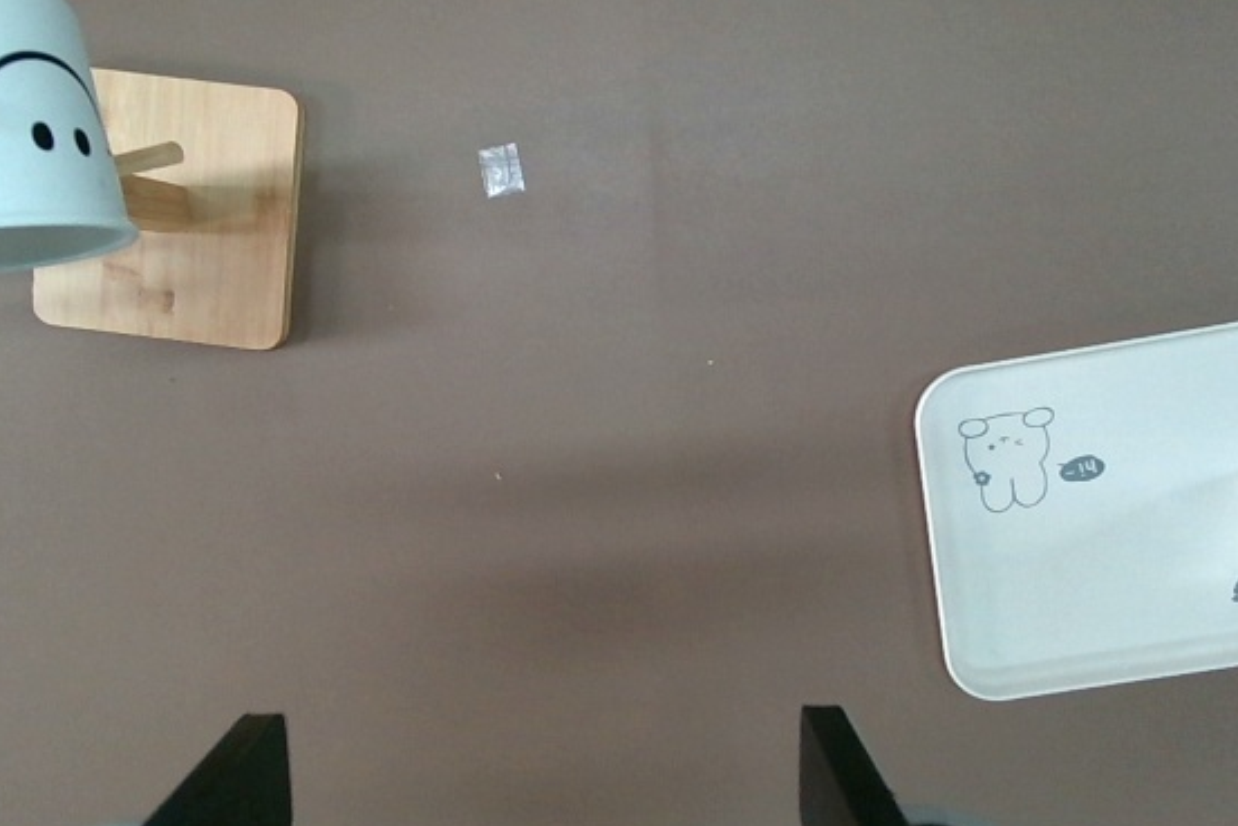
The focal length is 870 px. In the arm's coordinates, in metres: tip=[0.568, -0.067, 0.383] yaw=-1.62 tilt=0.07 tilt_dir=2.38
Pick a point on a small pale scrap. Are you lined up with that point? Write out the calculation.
Small pale scrap: at (500, 166)
Going straight down, the gripper lands at: (617, 412)
Offset right in the picture: about -0.070 m
Offset up in the picture: about 0.153 m
Picture right, in the arm's axes = (cos(yaw), sin(yaw)) = (cos(-1.62), sin(-1.62)) = (-0.049, -0.999)
Picture up, in the arm's axes = (-sin(yaw), cos(yaw)) = (0.999, -0.049)
Move = offset right * picture right + offset up * picture up = -0.070 * (-0.049, -0.999) + 0.153 * (0.999, -0.049) = (0.156, 0.062) m
New position = tip + move = (0.568, -0.067) + (0.156, 0.062) = (0.724, -0.005) m
Distance to move = sqrt(0.156^2 + 0.062^2) = 0.168 m
Lined up (within 0.02 m)? 0.168 >= 0.02, so no
